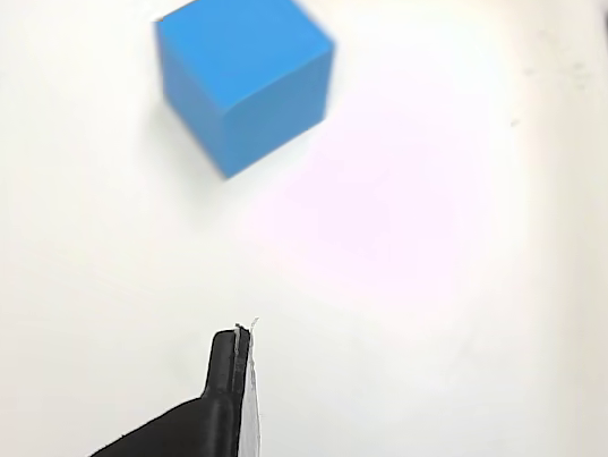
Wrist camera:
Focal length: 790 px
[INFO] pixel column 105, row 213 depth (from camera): 30.0 cm
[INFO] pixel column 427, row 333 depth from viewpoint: 28.5 cm
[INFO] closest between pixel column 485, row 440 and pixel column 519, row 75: pixel column 485, row 440
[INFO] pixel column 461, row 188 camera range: 30.9 cm
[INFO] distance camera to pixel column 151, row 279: 29.0 cm
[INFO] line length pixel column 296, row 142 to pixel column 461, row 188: 6.9 cm
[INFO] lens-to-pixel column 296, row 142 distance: 31.5 cm
